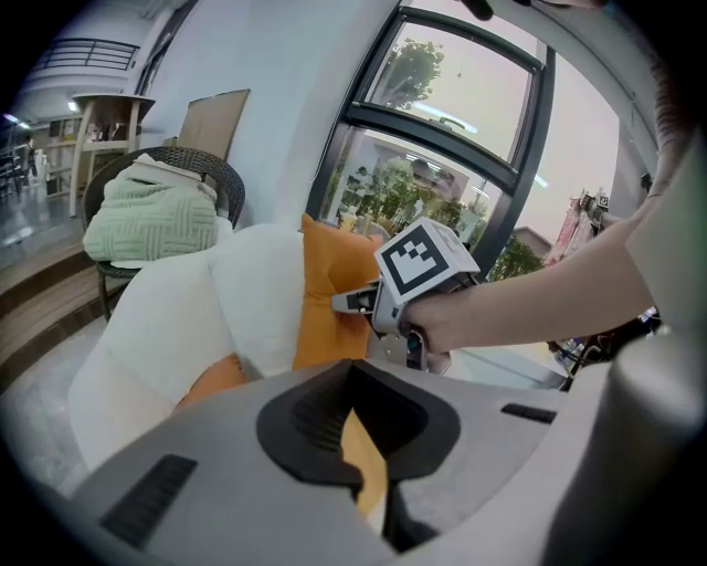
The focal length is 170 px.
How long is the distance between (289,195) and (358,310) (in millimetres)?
631

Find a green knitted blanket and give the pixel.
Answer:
(148, 220)

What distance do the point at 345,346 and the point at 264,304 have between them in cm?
20.4

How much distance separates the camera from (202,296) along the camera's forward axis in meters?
0.261

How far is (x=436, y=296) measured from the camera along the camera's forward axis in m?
0.155

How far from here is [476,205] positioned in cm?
70.5

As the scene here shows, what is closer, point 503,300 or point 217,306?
point 503,300

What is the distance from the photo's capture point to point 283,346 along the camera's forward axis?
359 mm

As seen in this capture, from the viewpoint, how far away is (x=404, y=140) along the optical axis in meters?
0.684

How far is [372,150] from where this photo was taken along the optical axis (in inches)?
29.66

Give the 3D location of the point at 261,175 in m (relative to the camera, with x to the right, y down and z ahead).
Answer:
(-0.355, -0.403, 0.550)

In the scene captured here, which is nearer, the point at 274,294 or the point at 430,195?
the point at 274,294

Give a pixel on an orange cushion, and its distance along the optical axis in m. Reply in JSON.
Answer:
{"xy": [326, 266], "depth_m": 0.262}

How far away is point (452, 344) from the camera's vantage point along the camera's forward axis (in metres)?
0.146

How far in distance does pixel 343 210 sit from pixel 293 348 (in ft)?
2.606

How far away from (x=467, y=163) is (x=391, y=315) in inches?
34.61

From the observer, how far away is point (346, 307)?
0.778 feet

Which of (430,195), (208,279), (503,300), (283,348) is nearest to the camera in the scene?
(503,300)

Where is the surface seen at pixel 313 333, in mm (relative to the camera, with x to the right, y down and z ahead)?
(-63, 91, 262)
